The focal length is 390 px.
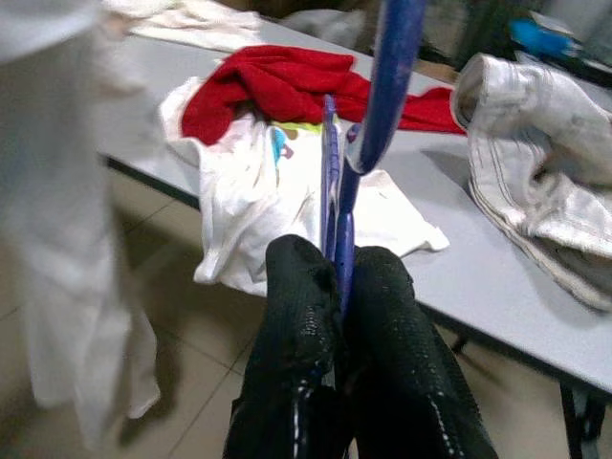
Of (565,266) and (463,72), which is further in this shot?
(463,72)

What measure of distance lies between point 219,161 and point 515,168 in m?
0.34

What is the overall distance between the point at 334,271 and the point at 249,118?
422 millimetres

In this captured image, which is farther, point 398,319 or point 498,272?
point 498,272

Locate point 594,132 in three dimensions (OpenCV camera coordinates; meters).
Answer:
(0.330, -0.110, 0.443)

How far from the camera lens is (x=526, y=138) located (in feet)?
1.52

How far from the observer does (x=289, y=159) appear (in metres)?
0.42

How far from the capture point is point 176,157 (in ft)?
1.29

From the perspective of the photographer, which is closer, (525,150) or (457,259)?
(457,259)

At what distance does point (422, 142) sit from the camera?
54.5 centimetres

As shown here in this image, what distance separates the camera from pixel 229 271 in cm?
37.0

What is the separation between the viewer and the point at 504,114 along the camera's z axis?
443mm

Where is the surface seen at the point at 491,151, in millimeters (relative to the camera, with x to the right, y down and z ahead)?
(225, -93, 467)

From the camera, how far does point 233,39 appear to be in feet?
2.52

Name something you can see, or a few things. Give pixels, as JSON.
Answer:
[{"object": "thin blue hanger", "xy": [386, 85]}]

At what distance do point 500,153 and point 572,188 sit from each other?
0.282ft

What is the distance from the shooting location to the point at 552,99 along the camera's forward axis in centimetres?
42.7

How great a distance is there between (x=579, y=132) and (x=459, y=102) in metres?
0.14
